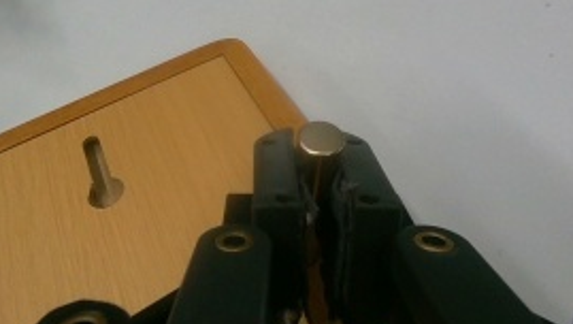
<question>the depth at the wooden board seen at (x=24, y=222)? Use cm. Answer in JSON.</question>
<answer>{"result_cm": 12.1}</answer>
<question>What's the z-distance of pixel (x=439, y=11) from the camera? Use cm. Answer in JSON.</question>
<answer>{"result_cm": 18.3}</answer>
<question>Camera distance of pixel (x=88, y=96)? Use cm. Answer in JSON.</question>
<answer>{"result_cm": 14.7}</answer>
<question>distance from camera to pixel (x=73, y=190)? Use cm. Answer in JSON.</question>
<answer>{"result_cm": 12.6}</answer>
